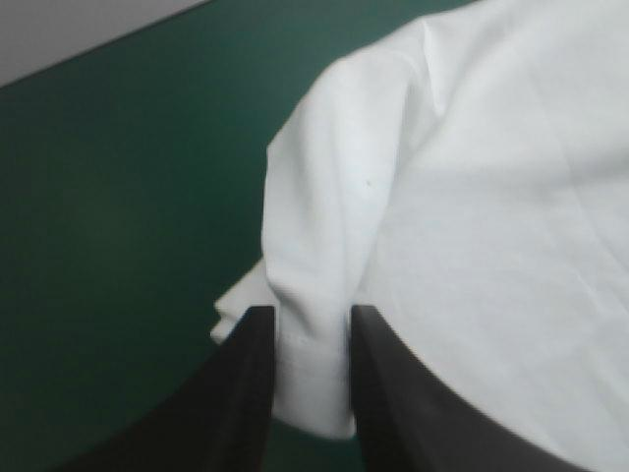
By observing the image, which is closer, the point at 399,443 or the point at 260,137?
the point at 399,443

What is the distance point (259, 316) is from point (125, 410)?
18.9cm

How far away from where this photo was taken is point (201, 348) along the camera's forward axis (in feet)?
0.845

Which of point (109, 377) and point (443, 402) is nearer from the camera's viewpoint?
point (443, 402)

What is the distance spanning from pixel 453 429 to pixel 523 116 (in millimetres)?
219

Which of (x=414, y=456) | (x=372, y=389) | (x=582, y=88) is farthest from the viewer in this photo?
(x=582, y=88)

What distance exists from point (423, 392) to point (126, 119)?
273 millimetres

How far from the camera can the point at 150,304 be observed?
268mm

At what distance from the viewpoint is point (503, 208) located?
239 mm

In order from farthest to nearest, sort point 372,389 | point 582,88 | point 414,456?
point 582,88 > point 372,389 > point 414,456

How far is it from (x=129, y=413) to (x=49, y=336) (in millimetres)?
64

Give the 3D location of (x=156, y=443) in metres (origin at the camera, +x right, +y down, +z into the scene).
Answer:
(-0.020, 0.030, 0.064)

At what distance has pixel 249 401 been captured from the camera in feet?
0.268

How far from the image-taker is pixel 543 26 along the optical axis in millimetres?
266

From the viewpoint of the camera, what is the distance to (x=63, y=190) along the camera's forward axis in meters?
0.295

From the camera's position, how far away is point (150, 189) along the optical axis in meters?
0.286

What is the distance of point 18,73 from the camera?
321 millimetres

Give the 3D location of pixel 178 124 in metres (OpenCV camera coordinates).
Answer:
(-0.080, -0.053, 0.296)

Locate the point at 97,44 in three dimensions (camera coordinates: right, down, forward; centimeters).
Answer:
(-13.9, -10.9, 32.0)

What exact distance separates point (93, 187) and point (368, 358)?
24.8cm

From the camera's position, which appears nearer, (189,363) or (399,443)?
(399,443)

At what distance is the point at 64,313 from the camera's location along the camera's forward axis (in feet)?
0.898

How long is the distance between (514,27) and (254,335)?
0.797 feet
